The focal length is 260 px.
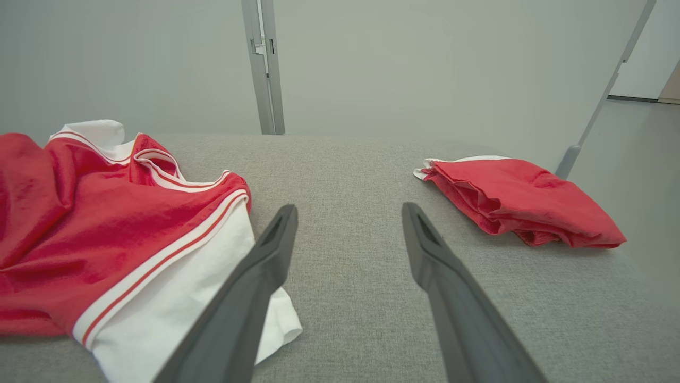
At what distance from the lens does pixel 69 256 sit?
0.208 metres

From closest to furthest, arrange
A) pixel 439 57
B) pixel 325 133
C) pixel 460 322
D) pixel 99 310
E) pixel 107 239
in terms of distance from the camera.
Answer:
pixel 460 322, pixel 99 310, pixel 107 239, pixel 439 57, pixel 325 133

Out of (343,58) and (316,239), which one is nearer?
(316,239)

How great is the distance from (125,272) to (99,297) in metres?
0.022

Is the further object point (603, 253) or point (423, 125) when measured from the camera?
point (423, 125)

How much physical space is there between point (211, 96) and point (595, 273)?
871mm

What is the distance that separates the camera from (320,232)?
26.5cm

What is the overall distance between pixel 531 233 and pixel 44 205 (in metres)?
0.461

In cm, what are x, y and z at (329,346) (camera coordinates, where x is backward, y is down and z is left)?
(-18.4, 11.1, 0.7)

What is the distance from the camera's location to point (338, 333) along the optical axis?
191 mm

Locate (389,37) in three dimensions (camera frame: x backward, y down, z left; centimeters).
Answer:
(-66.8, -39.1, -12.9)

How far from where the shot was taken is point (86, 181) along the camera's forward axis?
26.2cm

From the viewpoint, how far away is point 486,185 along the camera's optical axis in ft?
0.838

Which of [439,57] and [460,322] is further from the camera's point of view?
[439,57]

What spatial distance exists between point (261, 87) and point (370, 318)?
0.709m

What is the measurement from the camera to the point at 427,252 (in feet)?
0.262

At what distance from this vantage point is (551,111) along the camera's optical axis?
747 mm

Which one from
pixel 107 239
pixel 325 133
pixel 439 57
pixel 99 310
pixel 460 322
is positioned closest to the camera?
pixel 460 322

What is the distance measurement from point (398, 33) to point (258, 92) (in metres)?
0.408

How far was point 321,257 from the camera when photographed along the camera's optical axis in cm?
24.1

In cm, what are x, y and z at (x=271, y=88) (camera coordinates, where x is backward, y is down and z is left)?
(-74.7, -29.0, 19.2)

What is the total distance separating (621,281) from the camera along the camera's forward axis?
0.232m

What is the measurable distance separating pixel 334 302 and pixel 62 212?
259 millimetres
